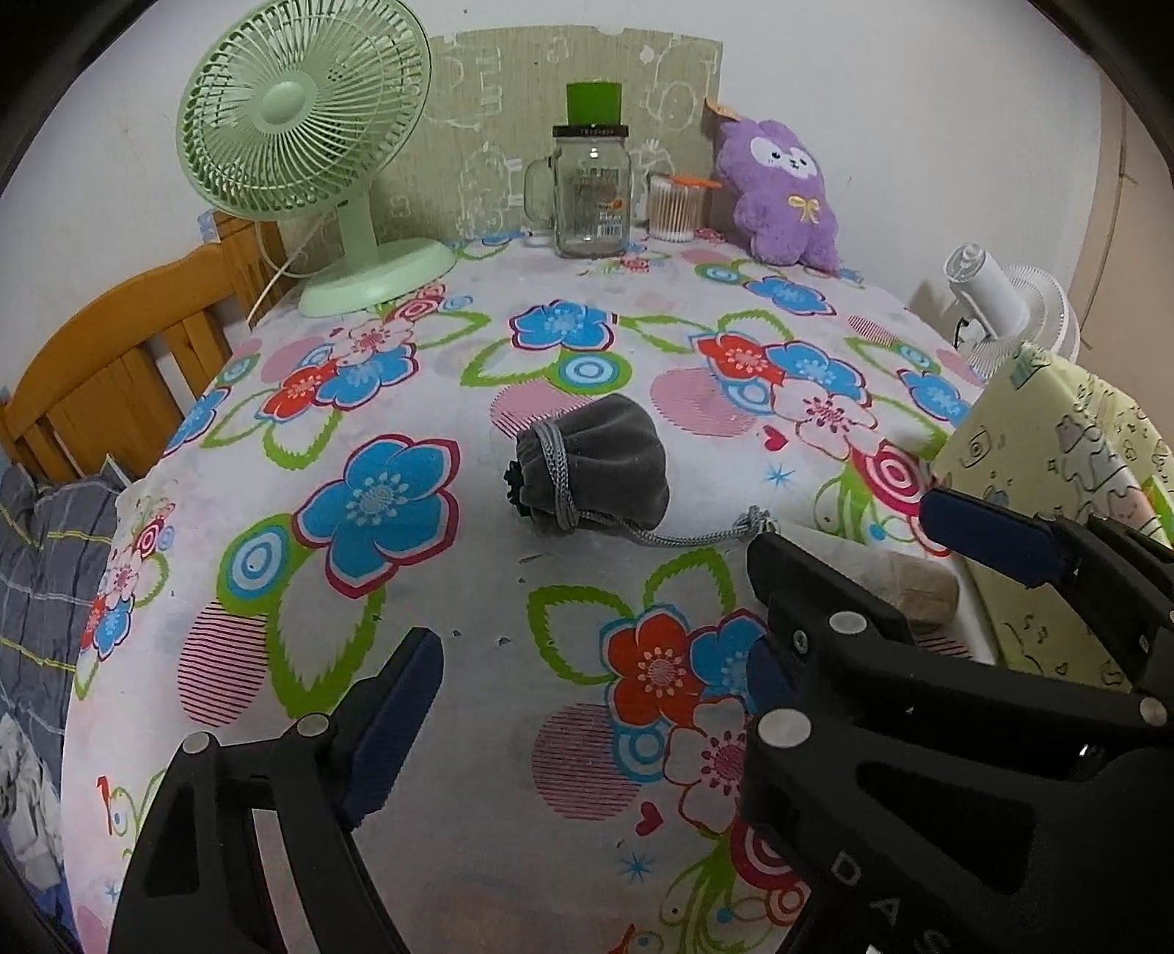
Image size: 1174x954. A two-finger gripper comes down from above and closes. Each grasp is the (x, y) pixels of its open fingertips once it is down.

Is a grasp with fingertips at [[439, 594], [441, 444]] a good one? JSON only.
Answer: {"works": false, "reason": "misses"}

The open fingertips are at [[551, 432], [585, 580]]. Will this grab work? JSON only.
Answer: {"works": true}

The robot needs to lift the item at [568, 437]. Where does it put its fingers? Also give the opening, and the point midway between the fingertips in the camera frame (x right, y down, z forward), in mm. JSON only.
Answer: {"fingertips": [[486, 489], [682, 484]], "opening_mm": 80, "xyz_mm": [-3, -11, 183]}

